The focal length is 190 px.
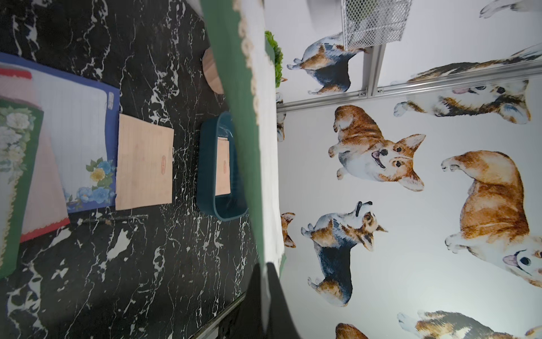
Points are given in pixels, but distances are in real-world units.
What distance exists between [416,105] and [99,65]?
95.6 cm

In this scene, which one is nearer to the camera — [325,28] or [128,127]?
[128,127]

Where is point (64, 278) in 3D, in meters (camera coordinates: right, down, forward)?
(-0.252, 0.133, 0.237)

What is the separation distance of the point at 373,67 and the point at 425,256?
2.071 ft

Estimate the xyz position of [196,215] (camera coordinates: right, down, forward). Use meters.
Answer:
(-0.161, 0.108, 0.441)

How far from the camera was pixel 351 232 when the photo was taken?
0.766m

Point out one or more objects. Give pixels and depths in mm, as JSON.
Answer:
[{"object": "navy-floral sheet", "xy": [82, 140], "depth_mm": 250}]

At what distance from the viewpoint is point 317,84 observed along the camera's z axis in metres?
0.780

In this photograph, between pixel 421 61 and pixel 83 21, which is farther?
pixel 421 61

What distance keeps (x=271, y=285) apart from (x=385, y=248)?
0.815m

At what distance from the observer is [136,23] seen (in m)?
0.322

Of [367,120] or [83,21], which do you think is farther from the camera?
[367,120]

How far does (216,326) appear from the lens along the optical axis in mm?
492

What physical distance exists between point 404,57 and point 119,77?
778 millimetres

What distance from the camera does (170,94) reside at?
1.251 ft

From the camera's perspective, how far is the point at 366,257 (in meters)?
0.730

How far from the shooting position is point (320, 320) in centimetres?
76.4

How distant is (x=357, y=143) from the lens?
2.650 feet
